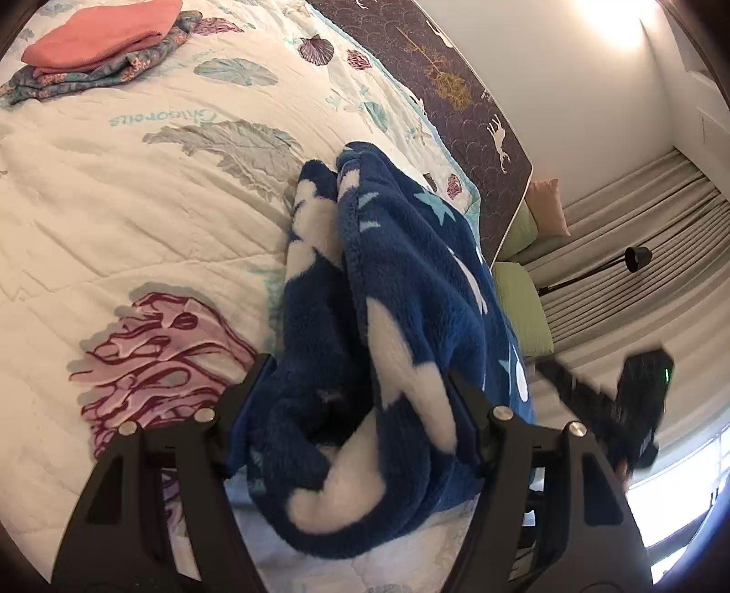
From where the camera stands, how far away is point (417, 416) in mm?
74

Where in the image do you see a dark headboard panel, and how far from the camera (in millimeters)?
(456, 82), 893 millimeters

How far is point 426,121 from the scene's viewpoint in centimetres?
81.5

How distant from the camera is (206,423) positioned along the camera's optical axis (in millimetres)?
66

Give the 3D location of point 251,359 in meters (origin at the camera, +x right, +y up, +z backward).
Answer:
(-0.046, -0.032, -0.120)

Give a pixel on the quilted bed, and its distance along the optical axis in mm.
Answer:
(136, 205), 106 mm

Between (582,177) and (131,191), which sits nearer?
(131,191)

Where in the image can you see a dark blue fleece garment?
(410, 283)

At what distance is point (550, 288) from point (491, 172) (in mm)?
755

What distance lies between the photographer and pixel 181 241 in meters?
0.117

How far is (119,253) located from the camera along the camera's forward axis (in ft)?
0.302

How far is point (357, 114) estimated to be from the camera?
409mm

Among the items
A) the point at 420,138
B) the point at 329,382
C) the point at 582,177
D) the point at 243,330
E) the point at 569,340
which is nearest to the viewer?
the point at 329,382

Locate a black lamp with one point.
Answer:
[636,257]

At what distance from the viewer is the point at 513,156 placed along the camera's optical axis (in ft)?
3.735

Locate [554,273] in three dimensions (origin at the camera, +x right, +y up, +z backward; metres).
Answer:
(1.170, 0.089, -1.342)

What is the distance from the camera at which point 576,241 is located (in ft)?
4.182

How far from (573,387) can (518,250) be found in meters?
1.502

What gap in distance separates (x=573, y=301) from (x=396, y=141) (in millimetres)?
1230

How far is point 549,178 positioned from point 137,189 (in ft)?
5.992

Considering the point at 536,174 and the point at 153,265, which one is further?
the point at 536,174
